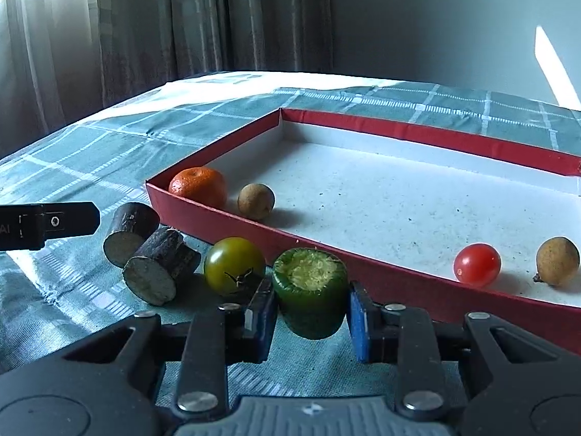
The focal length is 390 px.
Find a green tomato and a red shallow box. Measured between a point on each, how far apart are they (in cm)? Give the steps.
Green tomato: pixel (233, 263), depth ~ 19.6 cm
Red shallow box: pixel (390, 196), depth ~ 29.5 cm
Offset across the image ~ 10.8 cm
Depth offset = 29.5 - 19.6 = 9.9 cm
Total distance = sqrt(offset across the image**2 + depth offset**2) = sqrt(10.8**2 + 9.9**2) = 14.7 cm
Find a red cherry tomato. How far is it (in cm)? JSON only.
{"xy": [476, 266], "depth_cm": 19.3}
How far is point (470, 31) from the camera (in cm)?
100.8
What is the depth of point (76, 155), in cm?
41.5
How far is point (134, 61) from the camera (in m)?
0.94
